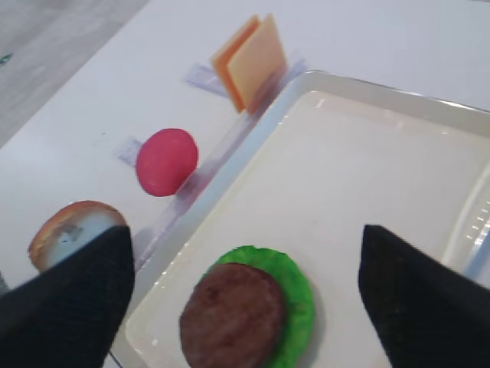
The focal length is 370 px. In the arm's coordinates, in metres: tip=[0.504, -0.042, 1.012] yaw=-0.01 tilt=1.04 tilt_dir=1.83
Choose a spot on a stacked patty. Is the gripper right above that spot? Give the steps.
Stacked patty: pixel (233, 315)
Where the gripper would land: (361, 355)
Offset right in the picture ≈ -0.093 m
Offset up in the picture ≈ 0.031 m
Picture right, in the arm's axes = (cos(yaw), sin(yaw)) = (cos(-0.01), sin(-0.01)) = (1.000, -0.010)
Picture up, in the arm's axes = (-sin(yaw), cos(yaw)) = (0.010, 1.000)
Move = offset right * picture right + offset up * picture up = -0.093 * (1.000, -0.010) + 0.031 * (0.010, 1.000) = (-0.093, 0.032) m
New position = tip + move = (0.504, -0.042) + (-0.093, 0.032) = (0.411, -0.010) m
Length of the move = sqrt((-0.093)^2 + 0.032^2) = 0.098 m
Lined up (within 0.02 m)? 0.098 >= 0.02, so no
